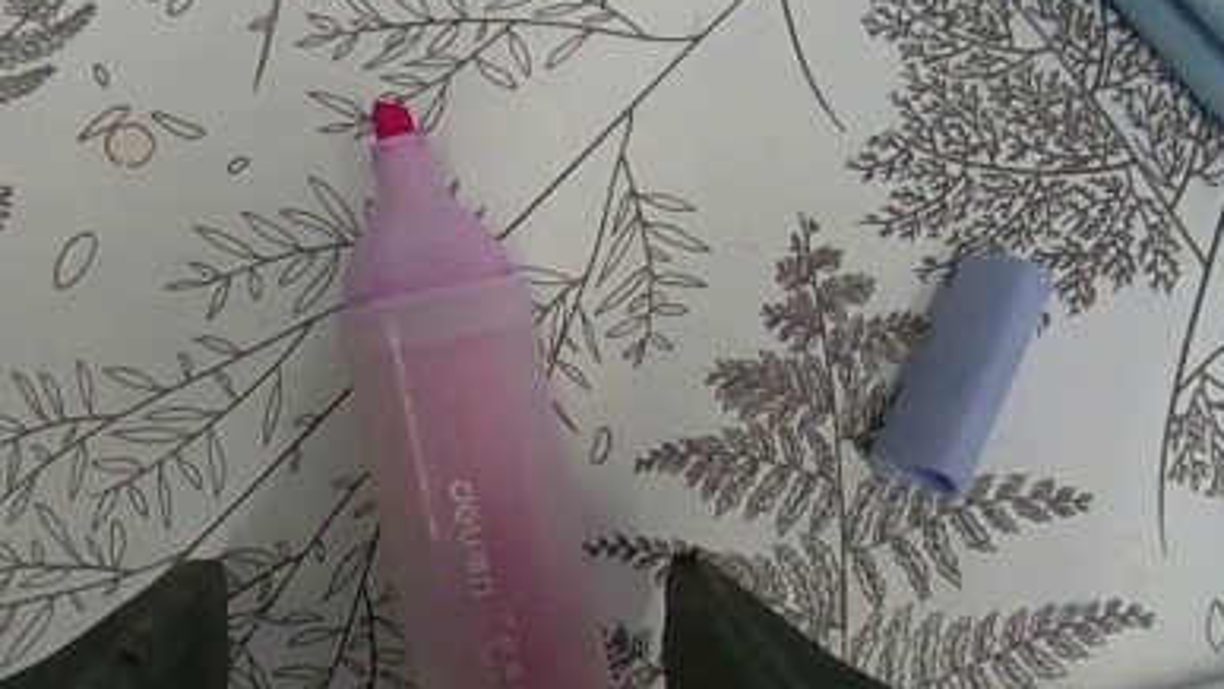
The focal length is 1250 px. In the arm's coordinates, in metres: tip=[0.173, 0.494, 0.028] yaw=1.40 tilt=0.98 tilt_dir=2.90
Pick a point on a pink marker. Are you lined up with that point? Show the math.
Pink marker: pixel (479, 516)
Spot straight below the gripper: (445, 587)
Error right in the picture ≈ 0.004 m
Error up in the picture ≈ 0.009 m
Picture right, in the arm's axes = (cos(yaw), sin(yaw)) = (cos(1.40), sin(1.40)) = (0.170, 0.985)
Picture up, in the arm's axes = (-sin(yaw), cos(yaw)) = (-0.985, 0.170)
Move = error right × picture right + error up × picture up = 0.004 × (0.170, 0.985) + 0.009 × (-0.985, 0.170) = (-0.008, 0.005) m
Target = tip + move = (0.173, 0.494) + (-0.008, 0.005) = (0.165, 0.499) m
Distance to move = √((-0.008)² + 0.005²) = 0.009 m
Lined up (within 0.02 m)? 0.009 < 0.02, so yes
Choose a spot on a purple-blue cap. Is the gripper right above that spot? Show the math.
Purple-blue cap: pixel (956, 374)
Spot straight below the gripper: (445, 587)
Error right in the picture ≈ 0.065 m
Error up in the picture ≈ 0.027 m
Picture right, in the arm's axes = (cos(yaw), sin(yaw)) = (cos(1.40), sin(1.40)) = (0.170, 0.985)
Picture up, in the arm's axes = (-sin(yaw), cos(yaw)) = (-0.985, 0.170)
Move = error right × picture right + error up × picture up = 0.065 × (0.170, 0.985) + 0.027 × (-0.985, 0.170) = (-0.016, 0.069) m
Target = tip + move = (0.173, 0.494) + (-0.016, 0.069) = (0.157, 0.563) m
Distance to move = √((-0.016)² + 0.069²) = 0.071 m
Lined up (within 0.02 m)? 0.071 ≥ 0.02, so no
